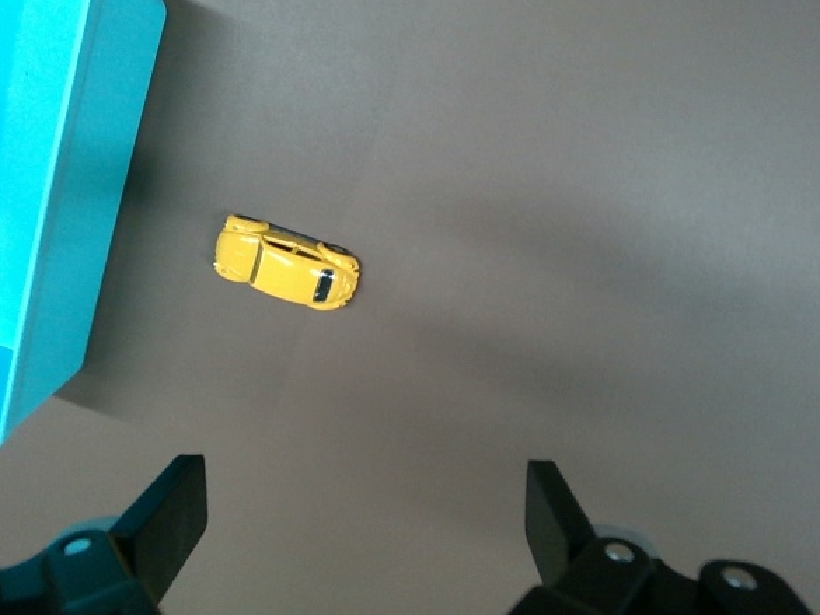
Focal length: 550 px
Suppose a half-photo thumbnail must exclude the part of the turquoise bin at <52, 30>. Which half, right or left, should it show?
right
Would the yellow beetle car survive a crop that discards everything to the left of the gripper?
no
